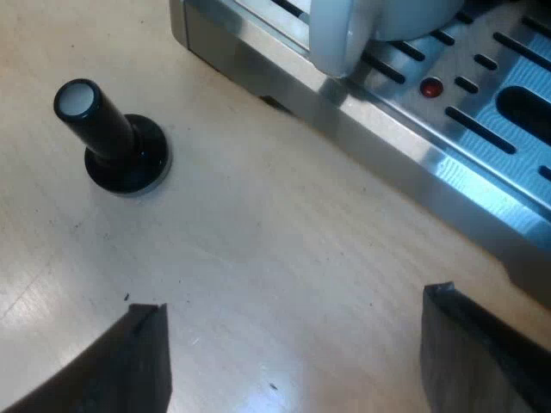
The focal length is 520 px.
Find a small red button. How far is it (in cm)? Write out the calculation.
Pixel: (430, 87)
Edge pixels: (419, 87), (443, 87)
Apparent size = 443 - 419 = 24 px
Physical size ≈ 1.1 cm
Distance from the camera = focal length · physical size / apparent size = 520 · 1.1 / 24 = 23.8 cm
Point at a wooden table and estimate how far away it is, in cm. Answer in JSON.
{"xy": [258, 258], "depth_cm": 29.6}
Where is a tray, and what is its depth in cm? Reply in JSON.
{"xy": [448, 163], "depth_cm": 24.7}
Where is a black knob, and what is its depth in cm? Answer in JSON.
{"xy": [108, 138], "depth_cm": 27.9}
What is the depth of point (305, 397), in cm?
27.0
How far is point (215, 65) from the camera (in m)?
0.324
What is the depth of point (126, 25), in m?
0.358
